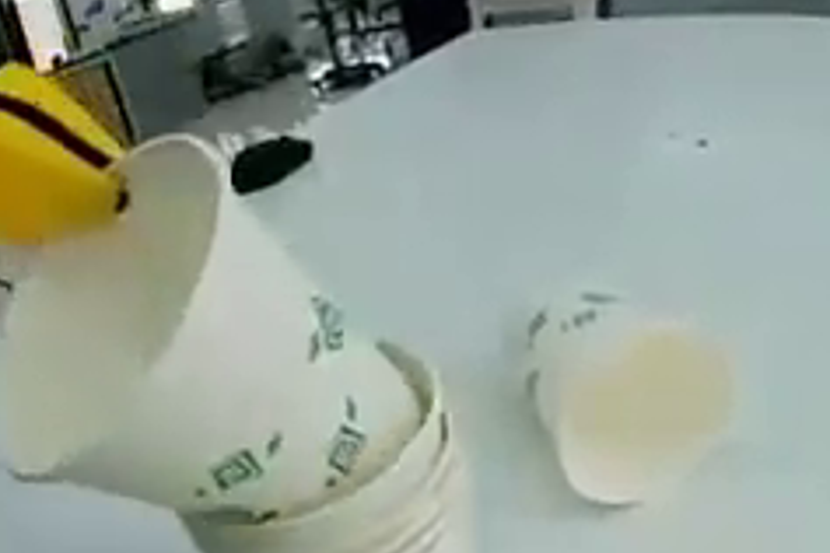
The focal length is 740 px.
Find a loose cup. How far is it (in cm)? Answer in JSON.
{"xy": [625, 400], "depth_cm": 26.6}
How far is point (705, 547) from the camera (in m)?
0.249
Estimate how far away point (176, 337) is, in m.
0.113
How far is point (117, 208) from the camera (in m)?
0.144
